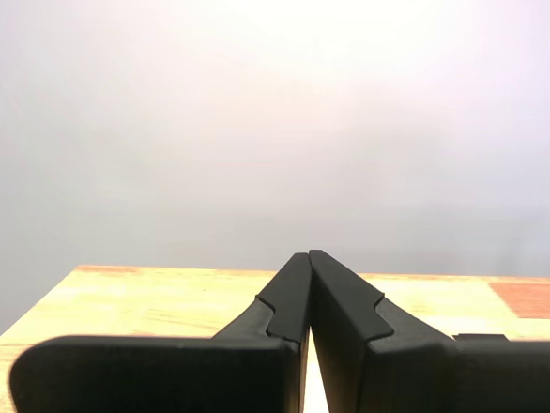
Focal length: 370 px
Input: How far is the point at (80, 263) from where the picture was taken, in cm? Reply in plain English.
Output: Relative to the camera, the point at (80, 263) sits at a depth of 107.1 cm.
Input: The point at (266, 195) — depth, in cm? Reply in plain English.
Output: The point at (266, 195) sits 100.9 cm from the camera.
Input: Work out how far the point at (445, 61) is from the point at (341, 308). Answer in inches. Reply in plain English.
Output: The 3D distance between the point at (445, 61) and the point at (341, 308) comes to 38.9 in.
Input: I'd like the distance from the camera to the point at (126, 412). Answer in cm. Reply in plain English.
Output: Relative to the camera, the point at (126, 412) sits at a depth of 3.7 cm.
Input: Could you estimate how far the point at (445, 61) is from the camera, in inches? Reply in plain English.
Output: The point at (445, 61) appears at a camera distance of 35.1 in.
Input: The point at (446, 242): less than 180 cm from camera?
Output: Yes
